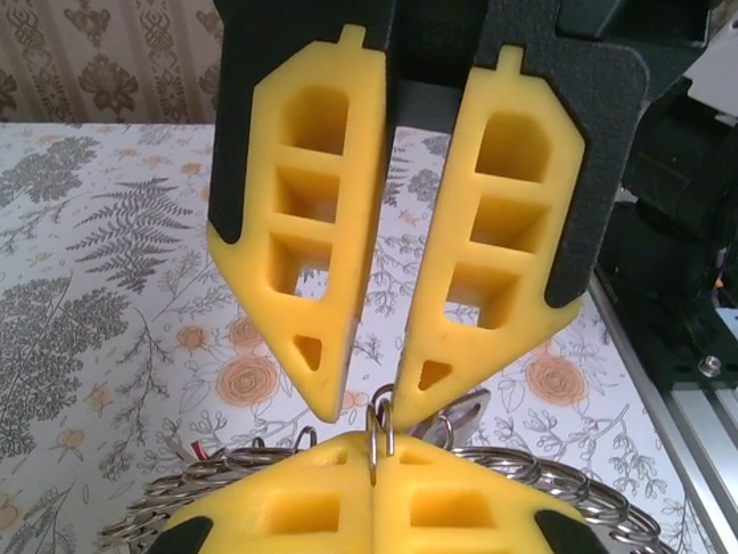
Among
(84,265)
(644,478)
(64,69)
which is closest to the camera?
(644,478)

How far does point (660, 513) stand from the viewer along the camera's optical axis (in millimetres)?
283

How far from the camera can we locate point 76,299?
1.248ft

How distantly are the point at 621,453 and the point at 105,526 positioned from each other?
29.1cm

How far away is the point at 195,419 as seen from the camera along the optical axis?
1.030ft

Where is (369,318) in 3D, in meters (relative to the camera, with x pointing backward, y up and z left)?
(-0.378, -0.030, 0.000)

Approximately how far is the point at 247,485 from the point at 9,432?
1.009ft

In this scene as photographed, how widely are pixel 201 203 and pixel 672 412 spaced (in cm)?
40.5

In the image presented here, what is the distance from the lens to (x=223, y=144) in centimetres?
8.4

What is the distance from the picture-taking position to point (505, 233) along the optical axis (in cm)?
9.1

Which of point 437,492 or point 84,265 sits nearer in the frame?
point 437,492

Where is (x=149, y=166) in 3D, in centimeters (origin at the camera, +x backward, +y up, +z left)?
(-51.3, 11.1, 22.1)

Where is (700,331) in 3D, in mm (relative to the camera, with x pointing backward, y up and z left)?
(-362, -38, -231)

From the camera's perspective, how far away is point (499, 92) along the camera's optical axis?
0.260ft

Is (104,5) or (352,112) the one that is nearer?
(352,112)

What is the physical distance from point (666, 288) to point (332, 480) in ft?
1.240

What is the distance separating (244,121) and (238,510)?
0.190 ft

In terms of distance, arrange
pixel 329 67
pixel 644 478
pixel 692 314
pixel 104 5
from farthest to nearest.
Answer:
pixel 104 5 → pixel 692 314 → pixel 644 478 → pixel 329 67

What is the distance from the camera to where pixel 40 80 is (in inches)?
23.38

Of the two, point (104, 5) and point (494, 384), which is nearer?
point (494, 384)

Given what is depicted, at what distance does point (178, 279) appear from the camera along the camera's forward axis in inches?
15.73

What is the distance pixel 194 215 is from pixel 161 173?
0.277 ft

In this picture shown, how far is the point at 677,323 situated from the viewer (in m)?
0.370
